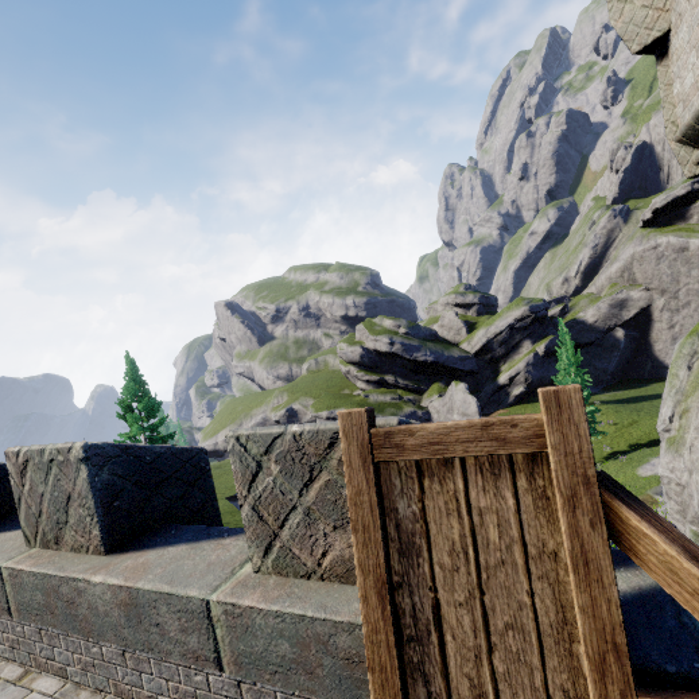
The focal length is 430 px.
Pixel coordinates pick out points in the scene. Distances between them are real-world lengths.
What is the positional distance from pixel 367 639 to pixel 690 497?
20.0 m

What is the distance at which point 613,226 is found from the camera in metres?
69.4

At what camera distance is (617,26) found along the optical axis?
617 cm

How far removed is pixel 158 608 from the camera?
3.10 m

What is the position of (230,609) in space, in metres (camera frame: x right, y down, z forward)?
(-0.78, 1.70, 2.78)

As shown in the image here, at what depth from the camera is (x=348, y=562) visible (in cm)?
272

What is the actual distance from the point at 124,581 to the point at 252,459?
1.54 m

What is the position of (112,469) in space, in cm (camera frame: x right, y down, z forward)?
(-222, 113, 397)

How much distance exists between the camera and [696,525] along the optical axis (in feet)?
53.5

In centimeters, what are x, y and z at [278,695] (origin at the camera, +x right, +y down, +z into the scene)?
(-46, 220, 271)

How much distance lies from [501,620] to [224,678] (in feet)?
6.94

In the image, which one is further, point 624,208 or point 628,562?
point 624,208

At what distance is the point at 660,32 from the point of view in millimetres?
5691

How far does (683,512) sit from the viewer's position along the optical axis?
1780 cm

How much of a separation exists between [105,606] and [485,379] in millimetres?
59041

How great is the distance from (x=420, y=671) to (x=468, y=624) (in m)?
0.34

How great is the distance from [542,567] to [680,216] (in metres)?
69.3

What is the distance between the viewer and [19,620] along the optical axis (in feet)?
13.2

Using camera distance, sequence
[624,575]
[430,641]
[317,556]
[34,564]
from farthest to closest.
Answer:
[34,564] → [317,556] → [624,575] → [430,641]

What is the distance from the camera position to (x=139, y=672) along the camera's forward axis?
331cm

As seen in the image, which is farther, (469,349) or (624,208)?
(624,208)

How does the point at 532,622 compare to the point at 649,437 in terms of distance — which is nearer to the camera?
the point at 532,622

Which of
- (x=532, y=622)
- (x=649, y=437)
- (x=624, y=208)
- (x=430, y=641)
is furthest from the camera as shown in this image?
(x=624, y=208)
